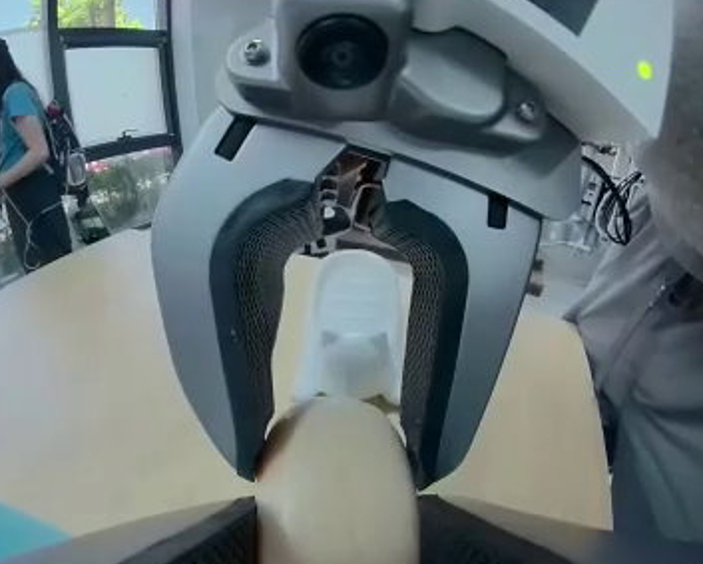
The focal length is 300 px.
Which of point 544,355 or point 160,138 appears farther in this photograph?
point 160,138

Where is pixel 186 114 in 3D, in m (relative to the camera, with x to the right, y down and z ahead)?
(-1.272, -1.396, 2.165)

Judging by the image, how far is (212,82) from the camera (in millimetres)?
1963

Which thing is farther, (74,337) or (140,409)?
(74,337)

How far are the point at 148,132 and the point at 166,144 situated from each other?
6.97 inches

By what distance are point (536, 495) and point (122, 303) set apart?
50.3cm

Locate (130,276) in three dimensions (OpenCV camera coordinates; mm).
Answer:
(-369, -25, 441)

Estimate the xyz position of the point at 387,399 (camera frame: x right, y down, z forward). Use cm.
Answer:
(2.8, 8.7, 21.2)

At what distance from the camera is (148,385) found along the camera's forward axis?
0.22 m

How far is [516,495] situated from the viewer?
6.04 inches

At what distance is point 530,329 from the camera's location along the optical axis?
32.8 cm

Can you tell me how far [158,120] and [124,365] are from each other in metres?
2.67

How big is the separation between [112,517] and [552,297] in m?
2.52

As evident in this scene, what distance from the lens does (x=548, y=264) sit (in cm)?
252.0

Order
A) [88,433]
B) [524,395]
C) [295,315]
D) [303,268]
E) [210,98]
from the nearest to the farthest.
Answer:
1. [88,433]
2. [524,395]
3. [295,315]
4. [303,268]
5. [210,98]

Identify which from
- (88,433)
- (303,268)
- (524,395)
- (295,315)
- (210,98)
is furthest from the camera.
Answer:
(210,98)

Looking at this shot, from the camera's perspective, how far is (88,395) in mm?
203

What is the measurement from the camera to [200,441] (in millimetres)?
177

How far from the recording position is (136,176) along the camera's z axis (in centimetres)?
204.4

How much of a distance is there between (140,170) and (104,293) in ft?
7.49

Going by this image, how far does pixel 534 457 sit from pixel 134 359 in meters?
0.37

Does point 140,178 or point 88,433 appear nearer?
point 88,433

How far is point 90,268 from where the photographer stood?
19.08 inches
